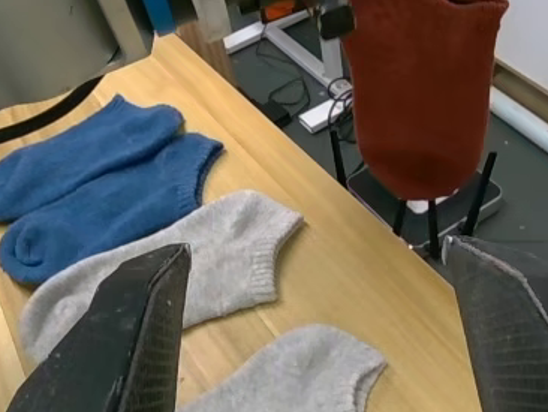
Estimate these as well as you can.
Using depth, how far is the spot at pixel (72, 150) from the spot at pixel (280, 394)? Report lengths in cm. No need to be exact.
30 centimetres
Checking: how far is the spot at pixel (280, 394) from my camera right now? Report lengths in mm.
336 millimetres
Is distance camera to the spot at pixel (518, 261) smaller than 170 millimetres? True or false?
true
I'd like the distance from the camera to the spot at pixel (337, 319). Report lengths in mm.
367 millimetres
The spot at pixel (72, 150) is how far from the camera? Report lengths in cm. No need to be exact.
51 centimetres
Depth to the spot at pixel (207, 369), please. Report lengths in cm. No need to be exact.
36 centimetres
